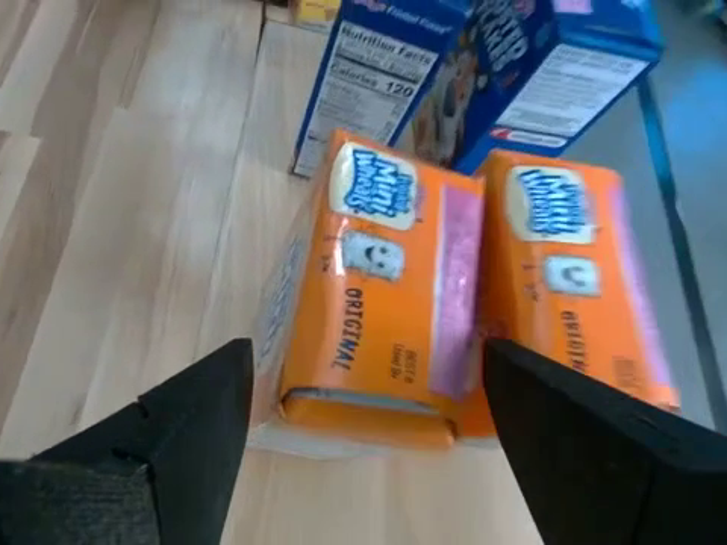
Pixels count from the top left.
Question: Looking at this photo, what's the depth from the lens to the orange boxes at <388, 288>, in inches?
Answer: Approximately 4.2 inches.

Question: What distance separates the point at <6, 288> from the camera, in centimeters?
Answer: About 32.5 centimeters.

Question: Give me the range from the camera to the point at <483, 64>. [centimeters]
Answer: Estimated at 21.6 centimeters.

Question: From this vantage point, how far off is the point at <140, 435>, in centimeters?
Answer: Estimated at 6.2 centimeters.

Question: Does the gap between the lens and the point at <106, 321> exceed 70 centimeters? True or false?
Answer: false

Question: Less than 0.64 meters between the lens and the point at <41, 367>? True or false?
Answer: true

